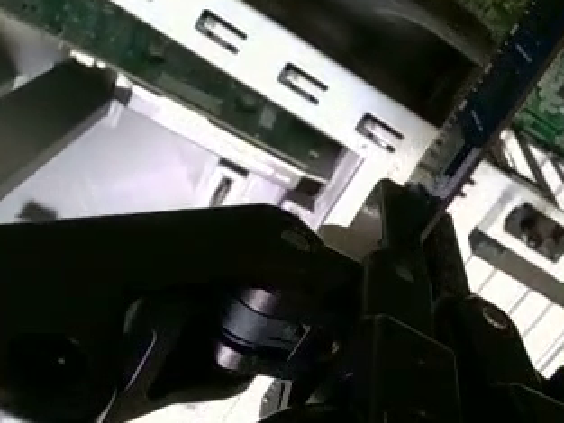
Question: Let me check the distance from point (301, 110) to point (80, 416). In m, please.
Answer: Somewhere around 0.116 m.

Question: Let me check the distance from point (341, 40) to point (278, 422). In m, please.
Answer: Somewhere around 0.122 m.

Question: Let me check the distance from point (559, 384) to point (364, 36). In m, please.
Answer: Somewhere around 0.106 m.

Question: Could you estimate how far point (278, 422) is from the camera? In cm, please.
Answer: It's about 8.3 cm away.

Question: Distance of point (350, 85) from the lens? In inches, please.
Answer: Estimated at 6.7 in.

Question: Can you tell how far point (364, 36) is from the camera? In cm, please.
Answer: I'd say 18.3 cm.

